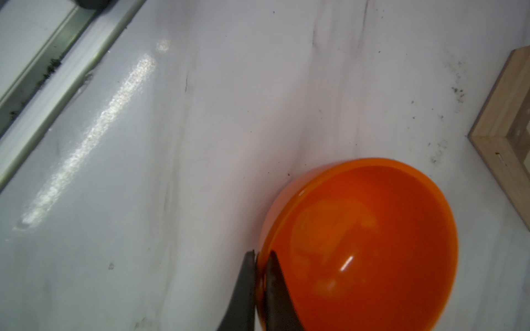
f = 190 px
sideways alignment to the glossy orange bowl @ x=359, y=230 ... right: 3 in
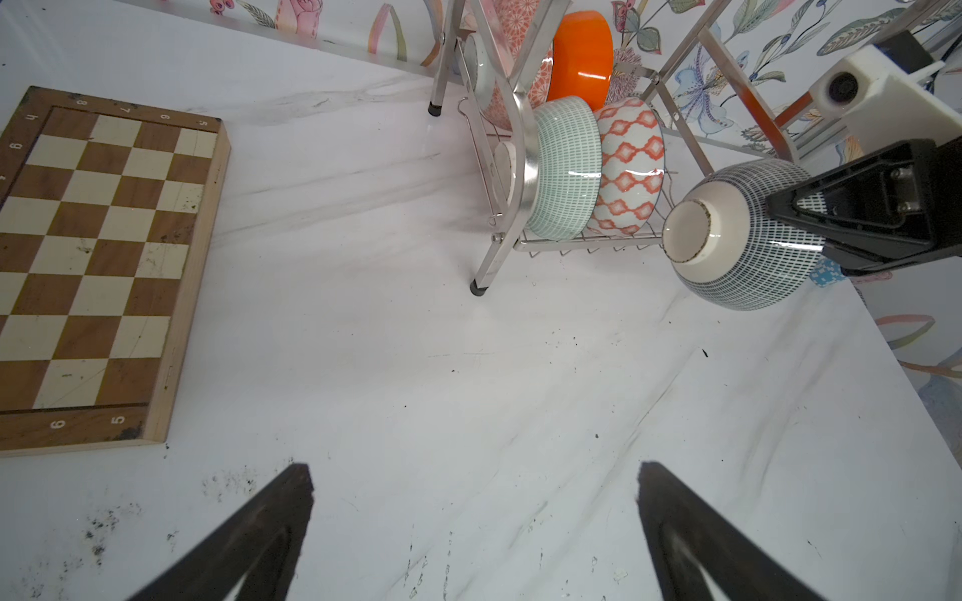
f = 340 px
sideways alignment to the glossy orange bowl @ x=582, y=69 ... right: 4 in
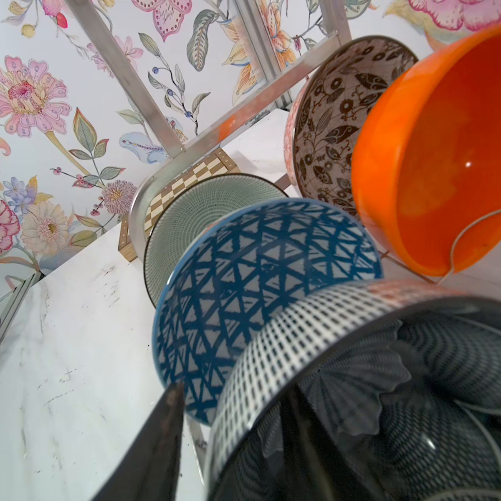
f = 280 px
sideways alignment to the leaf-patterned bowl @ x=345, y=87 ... right: 3 in
